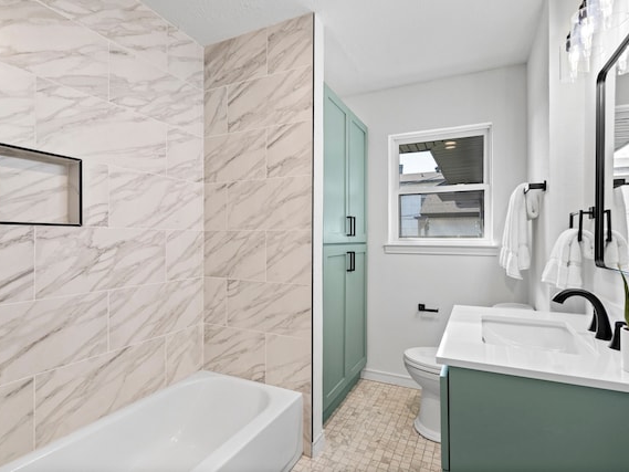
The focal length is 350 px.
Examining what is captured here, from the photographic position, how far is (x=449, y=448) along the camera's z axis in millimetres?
1035

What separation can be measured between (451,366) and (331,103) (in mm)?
1727

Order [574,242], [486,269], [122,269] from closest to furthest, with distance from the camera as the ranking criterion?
[574,242], [122,269], [486,269]

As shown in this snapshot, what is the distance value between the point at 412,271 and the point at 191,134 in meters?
1.84

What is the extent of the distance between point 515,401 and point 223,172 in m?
1.86

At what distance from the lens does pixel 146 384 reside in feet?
6.21

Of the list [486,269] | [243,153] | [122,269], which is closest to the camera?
[122,269]

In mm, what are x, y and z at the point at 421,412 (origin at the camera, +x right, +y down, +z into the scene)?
(655, 1077, 2136)

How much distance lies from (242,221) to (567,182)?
1.71 m

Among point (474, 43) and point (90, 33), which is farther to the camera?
point (474, 43)

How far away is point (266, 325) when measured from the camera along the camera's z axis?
2054 mm

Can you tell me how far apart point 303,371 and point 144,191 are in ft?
4.19

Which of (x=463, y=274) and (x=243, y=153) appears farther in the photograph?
(x=463, y=274)

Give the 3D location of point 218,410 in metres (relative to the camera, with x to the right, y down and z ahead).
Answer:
(-0.53, 0.96, 1.98)

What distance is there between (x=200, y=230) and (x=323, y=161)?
0.88 metres

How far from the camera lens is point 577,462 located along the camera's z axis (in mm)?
874

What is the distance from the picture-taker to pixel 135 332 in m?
1.83

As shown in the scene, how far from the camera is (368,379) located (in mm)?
2910

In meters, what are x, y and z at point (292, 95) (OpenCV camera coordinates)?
(-0.12, -0.78, 1.97)

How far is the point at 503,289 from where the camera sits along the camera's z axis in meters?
2.47

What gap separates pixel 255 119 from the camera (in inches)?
82.1

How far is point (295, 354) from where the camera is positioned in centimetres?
196

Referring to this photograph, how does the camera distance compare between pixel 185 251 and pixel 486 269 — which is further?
pixel 486 269
